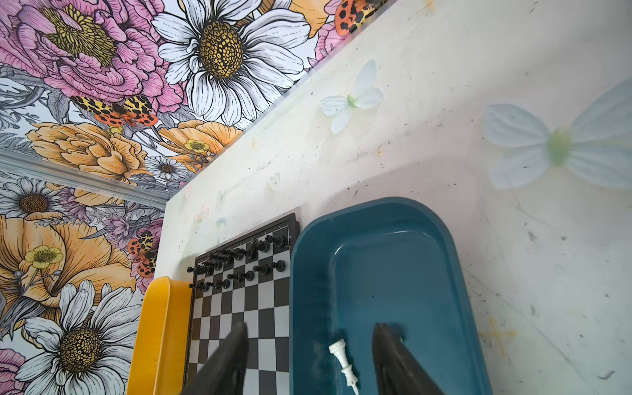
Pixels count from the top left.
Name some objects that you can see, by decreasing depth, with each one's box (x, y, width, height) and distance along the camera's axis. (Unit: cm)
- yellow plastic tray: [127, 277, 65, 118], 51.3 cm
- black chess piece: [246, 240, 12, 19], 37.4 cm
- chessboard: [183, 213, 117, 182], 36.9 cm
- black chess piece: [266, 235, 20, 14], 33.6 cm
- white chess piece: [329, 339, 30, 56], 24.7 cm
- blue plastic tray: [290, 198, 201, 197], 24.4 cm

